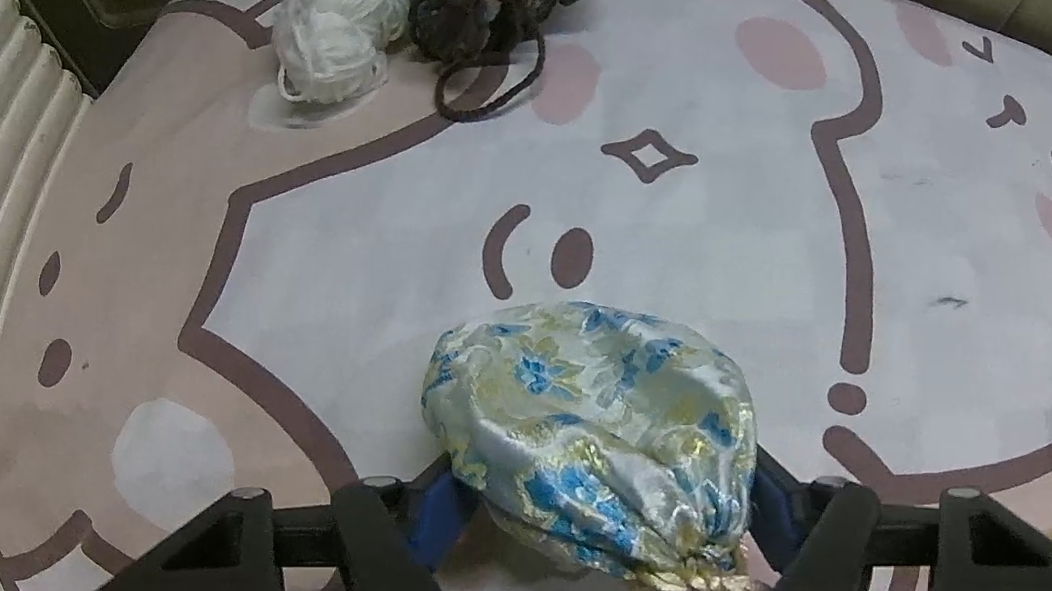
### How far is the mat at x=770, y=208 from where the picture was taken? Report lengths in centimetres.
22.9

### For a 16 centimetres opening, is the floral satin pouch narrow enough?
Yep

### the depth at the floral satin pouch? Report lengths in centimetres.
12.6

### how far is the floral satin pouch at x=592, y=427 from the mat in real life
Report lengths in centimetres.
14.0

